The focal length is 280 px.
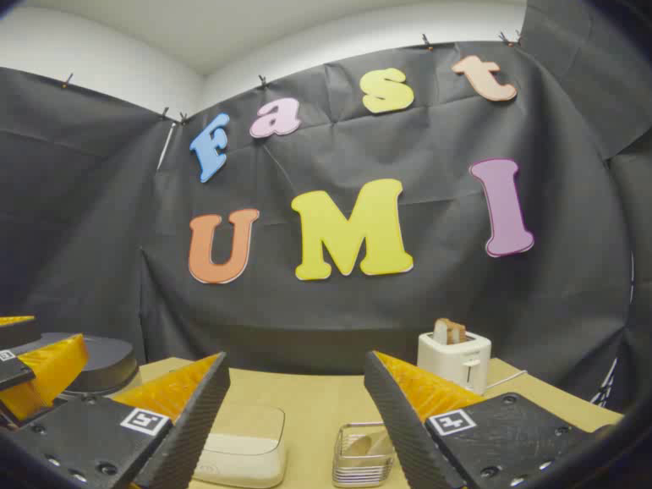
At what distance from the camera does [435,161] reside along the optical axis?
0.693 meters

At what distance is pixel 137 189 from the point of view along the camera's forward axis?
98.1 cm

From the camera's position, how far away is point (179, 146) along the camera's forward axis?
1.113m

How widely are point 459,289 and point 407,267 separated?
0.152 metres

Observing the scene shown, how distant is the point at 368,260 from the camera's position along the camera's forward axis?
2.355 feet

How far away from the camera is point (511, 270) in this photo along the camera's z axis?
59.4 centimetres

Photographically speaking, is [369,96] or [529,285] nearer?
[529,285]

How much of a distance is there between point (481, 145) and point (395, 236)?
39.2 centimetres

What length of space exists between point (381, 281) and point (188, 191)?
84.3 centimetres

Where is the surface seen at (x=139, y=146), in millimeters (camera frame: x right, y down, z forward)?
(-815, -517, 973)

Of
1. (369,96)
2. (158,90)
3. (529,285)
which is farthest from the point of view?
(158,90)

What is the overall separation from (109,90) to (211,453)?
6.191ft

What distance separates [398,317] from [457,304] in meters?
0.156

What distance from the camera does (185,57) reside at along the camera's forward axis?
138.4 centimetres

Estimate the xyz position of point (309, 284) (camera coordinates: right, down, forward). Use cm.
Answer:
(-4.3, 12.5, 76.2)

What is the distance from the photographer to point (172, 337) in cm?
91.0

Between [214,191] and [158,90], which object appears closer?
[214,191]

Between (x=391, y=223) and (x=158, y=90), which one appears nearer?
(x=391, y=223)

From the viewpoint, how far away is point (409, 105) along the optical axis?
29.16 inches

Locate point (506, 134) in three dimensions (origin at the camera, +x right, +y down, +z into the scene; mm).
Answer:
(525, -357, 610)

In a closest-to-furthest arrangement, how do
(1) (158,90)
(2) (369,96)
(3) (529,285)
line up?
(3) (529,285), (2) (369,96), (1) (158,90)

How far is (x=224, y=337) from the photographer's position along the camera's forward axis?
0.826 metres

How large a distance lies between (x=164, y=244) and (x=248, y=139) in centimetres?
58.0
